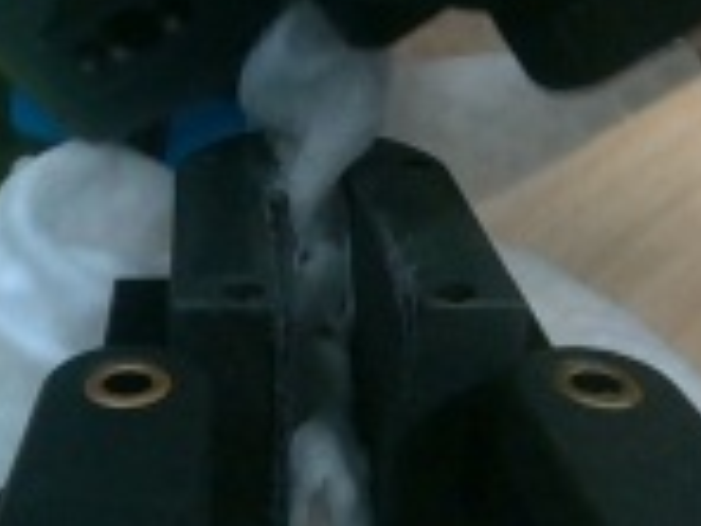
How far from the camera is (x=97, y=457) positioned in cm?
6.4

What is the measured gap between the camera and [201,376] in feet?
0.232

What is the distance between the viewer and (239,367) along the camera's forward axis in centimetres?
7.7

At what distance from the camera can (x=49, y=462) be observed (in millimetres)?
63

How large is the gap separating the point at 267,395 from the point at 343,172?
1.08 inches

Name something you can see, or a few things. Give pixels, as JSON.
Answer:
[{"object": "white wet wipe", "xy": [35, 263]}]

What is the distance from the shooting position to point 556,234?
220 mm

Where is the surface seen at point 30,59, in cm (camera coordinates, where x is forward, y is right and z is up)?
(9.2, -3.0, 1.9)

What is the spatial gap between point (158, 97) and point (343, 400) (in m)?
0.032

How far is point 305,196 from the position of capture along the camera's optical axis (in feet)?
0.318

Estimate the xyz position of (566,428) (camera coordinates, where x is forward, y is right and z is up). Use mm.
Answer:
(70, 14, -11)

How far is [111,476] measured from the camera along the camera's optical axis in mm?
62

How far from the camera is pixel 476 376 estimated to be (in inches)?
3.11
